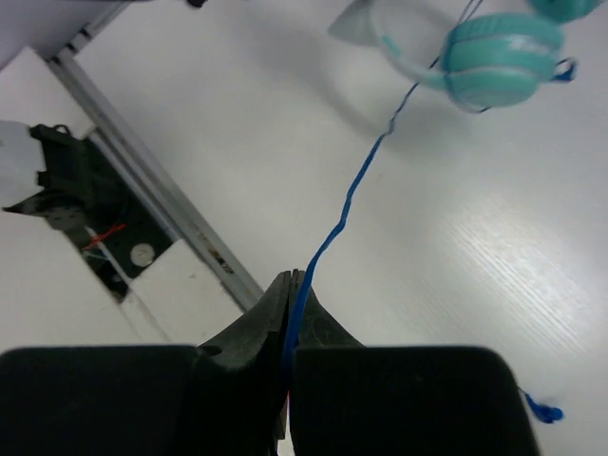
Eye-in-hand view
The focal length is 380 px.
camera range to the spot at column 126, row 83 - 0.508 meters
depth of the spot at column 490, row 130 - 0.419 meters
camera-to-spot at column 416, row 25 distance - 0.452 meters
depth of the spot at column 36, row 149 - 0.337 meters
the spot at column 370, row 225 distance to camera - 0.425 meters
